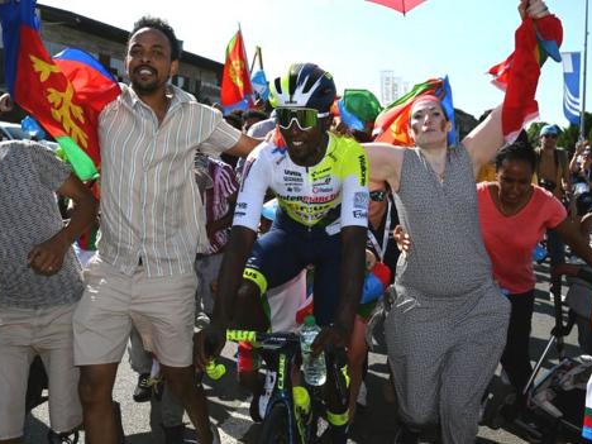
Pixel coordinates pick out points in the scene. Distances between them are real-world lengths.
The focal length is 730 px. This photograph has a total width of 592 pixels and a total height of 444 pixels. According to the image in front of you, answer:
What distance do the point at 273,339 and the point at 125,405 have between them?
271cm

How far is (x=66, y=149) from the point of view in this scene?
12.5 feet

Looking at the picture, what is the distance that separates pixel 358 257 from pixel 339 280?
0.77 feet

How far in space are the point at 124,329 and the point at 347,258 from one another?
1219mm

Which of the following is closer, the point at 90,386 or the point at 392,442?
the point at 90,386

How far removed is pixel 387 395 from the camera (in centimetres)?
425

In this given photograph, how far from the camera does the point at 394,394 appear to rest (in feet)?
13.7

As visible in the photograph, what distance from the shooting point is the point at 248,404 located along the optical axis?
18.1 ft

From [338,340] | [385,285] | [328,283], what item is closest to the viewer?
[338,340]

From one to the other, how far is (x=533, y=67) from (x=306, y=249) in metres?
1.56

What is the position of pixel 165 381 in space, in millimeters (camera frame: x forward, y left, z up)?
(4356, 783, -953)

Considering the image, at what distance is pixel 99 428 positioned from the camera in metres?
3.57

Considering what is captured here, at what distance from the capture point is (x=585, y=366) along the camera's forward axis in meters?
3.97

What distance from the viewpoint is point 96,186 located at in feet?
16.0

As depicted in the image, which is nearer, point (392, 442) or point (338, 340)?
point (338, 340)

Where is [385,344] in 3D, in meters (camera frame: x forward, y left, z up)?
(4.45, -0.55, -0.75)

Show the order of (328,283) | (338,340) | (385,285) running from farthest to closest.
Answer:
(385,285) → (328,283) → (338,340)

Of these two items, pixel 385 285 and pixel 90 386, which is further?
pixel 385 285

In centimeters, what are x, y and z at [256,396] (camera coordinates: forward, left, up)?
(360, 20, -86)

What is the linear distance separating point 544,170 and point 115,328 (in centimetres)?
696

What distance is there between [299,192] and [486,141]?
43.6 inches

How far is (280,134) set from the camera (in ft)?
11.8

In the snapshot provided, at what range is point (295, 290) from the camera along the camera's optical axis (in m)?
4.18
